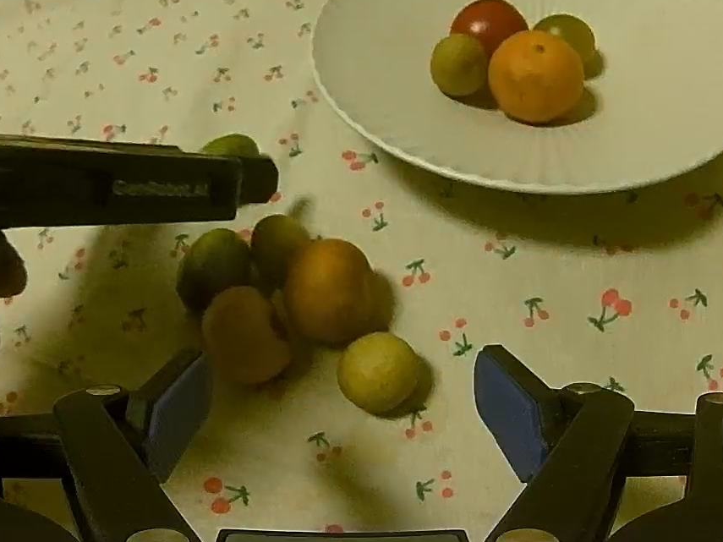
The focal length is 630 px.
> Printed on a clear overhead transparency and flipped over, which side of the yellow-green fruit near <380, 373> would the orange mandarin near <536, 77> show up on, right or left?
(A) right
(B) left
B
> If the photo were cut vertically halfway between the yellow-green fruit near <380, 373> and the orange mandarin near <536, 77>, would the orange mandarin near <536, 77> be on the left or right piece?
(A) right
(B) left
A
> Turned upside down by a half turn, would the image show the white ribbed plate near <682, 5> in its right half?
(A) no
(B) yes
A
> Sweeping a ruler's edge bottom-to-top across the picture, which object does it meet first, the red tomato near <488, 24> or the yellow-green fruit near <380, 373>?
(A) the red tomato
(B) the yellow-green fruit
B
